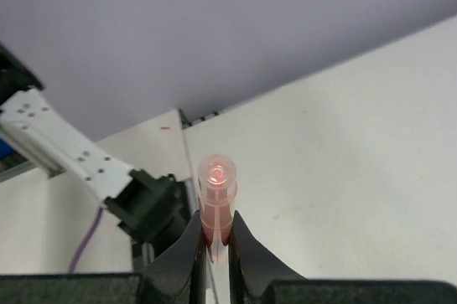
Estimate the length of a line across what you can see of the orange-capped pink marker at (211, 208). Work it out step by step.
Real size ≈ 1.2 cm
Edge pixels: (199, 208), (234, 208)
Apparent size = 234 - 199 = 35 px
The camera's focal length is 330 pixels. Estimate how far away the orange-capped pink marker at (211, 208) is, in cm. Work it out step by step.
Distance from the camera = focal length * real size / apparent size = 330 * 1.2 / 35 = 11.3 cm
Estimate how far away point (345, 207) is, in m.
0.466
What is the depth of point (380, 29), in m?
0.651
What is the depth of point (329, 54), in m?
0.669
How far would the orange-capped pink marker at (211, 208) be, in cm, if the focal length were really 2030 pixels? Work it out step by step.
Distance from the camera = focal length * real size / apparent size = 2030 * 1.2 / 35 = 69.6 cm
